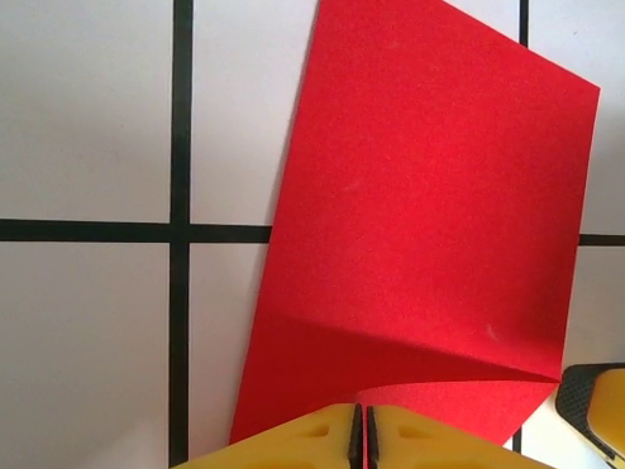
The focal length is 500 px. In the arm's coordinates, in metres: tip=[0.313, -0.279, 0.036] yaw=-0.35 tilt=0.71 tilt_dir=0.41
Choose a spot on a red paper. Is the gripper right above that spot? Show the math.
Red paper: at (415, 290)
Going straight down, the gripper lands at: (306, 394)
Offset right in the picture ~ 0.031 m
Offset up in the picture ~ 0.023 m
Picture right, in the arm's axes = (cos(yaw), sin(yaw)) = (cos(-0.35), sin(-0.35)) = (0.939, -0.343)
Picture up, in the arm's axes = (-sin(yaw), cos(yaw)) = (0.343, 0.939)
Move = offset right * picture right + offset up * picture up = 0.031 * (0.939, -0.343) + 0.023 * (0.343, 0.939) = (0.037, 0.011) m
Target = tip + move = (0.313, -0.279) + (0.037, 0.011) = (0.350, -0.268) m
Length of the move = sqrt(0.037**2 + 0.011**2) = 0.039 m
Lined up (within 0.02 m)? 0.039 >= 0.02, so no
